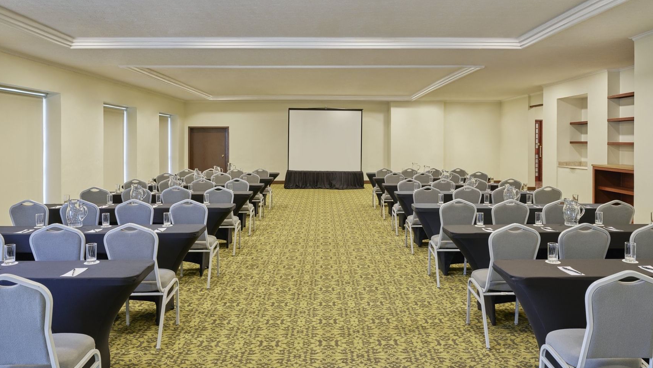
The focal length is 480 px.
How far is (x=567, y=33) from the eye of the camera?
7311mm

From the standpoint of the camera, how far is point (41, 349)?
2364 mm

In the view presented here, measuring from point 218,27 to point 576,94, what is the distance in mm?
8995

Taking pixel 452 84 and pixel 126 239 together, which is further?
pixel 452 84

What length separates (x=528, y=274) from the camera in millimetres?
3064

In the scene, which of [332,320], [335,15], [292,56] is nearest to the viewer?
[332,320]

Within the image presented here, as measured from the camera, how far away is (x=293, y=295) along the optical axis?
16.7 ft

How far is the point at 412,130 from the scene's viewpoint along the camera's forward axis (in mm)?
18142

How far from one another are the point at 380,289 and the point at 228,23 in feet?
14.6

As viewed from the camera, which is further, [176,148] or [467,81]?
[176,148]

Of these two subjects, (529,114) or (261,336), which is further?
(529,114)

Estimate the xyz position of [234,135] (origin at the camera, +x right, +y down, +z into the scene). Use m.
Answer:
(-3.73, -1.94, 19.30)

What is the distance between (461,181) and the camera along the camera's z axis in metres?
11.4

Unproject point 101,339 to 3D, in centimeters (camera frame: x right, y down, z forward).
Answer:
(-147, 101, 313)

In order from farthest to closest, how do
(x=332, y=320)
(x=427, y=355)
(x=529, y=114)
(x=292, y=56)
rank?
(x=529, y=114) > (x=292, y=56) > (x=332, y=320) > (x=427, y=355)

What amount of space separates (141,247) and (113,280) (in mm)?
900

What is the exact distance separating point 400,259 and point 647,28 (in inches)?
198

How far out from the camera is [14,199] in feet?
30.3

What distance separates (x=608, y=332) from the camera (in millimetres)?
2471

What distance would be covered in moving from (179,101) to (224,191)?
12.6 metres

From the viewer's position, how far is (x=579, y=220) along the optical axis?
5.80 m

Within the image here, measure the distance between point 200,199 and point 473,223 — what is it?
430cm

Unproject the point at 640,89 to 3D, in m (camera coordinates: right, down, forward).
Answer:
(4.99, -1.50, 7.67)
